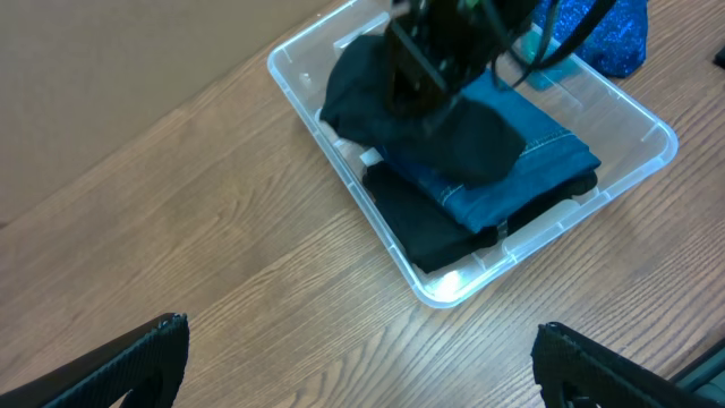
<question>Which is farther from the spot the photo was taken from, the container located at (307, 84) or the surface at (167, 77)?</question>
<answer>The surface at (167, 77).</answer>
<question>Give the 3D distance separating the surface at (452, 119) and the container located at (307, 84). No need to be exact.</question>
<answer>27 cm.</answer>
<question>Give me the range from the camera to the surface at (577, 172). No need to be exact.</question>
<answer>38 cm.</answer>
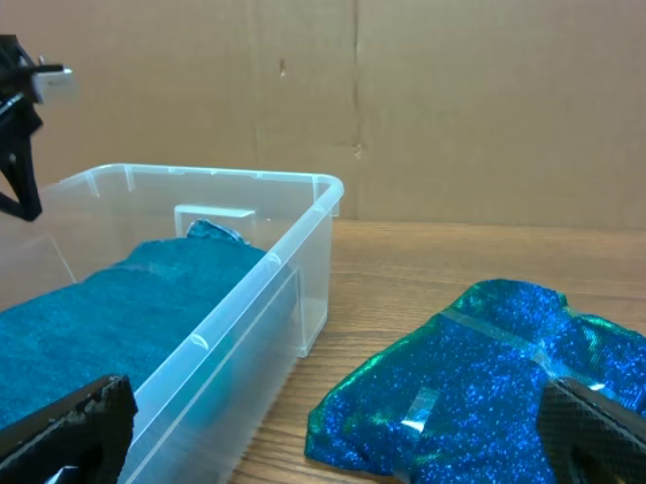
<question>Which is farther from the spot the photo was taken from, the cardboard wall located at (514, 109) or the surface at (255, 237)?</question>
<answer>The cardboard wall located at (514, 109).</answer>
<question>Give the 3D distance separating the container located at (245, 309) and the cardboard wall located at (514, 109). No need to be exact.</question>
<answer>47 cm.</answer>
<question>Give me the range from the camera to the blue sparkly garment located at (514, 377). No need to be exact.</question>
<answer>28 cm.</answer>
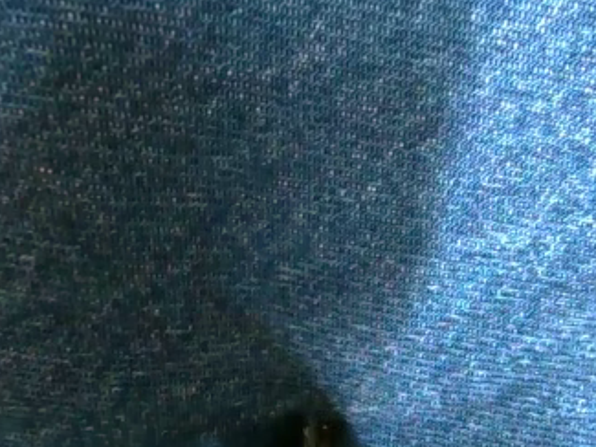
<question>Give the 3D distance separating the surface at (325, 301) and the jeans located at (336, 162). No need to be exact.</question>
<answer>2 cm.</answer>
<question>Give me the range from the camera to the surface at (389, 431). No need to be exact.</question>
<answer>9 cm.</answer>
